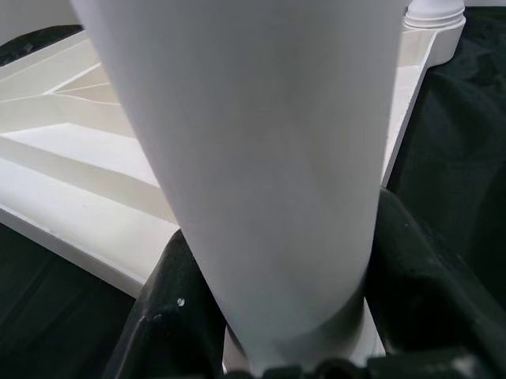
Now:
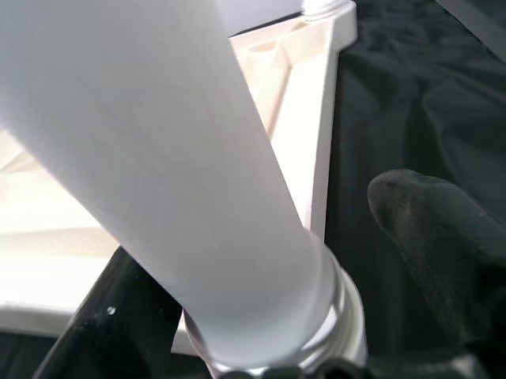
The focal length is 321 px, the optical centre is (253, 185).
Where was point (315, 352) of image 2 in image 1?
out of view
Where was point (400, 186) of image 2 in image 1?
on the gripper
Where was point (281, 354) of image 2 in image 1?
out of view
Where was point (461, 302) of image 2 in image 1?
out of view
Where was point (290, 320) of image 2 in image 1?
out of view
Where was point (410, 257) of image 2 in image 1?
on the gripper
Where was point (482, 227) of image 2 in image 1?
on the gripper
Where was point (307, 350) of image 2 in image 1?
out of view
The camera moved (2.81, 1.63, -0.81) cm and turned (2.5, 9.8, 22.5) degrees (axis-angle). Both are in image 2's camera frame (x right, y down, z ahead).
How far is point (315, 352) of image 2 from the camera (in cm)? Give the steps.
Match in image 1: out of view, so can't triangulate
Depth by eye ≈ 6.4 cm
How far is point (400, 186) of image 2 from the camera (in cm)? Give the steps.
Match in image 1: it moves with the camera, so can't triangulate
Depth by eye ≈ 8.4 cm
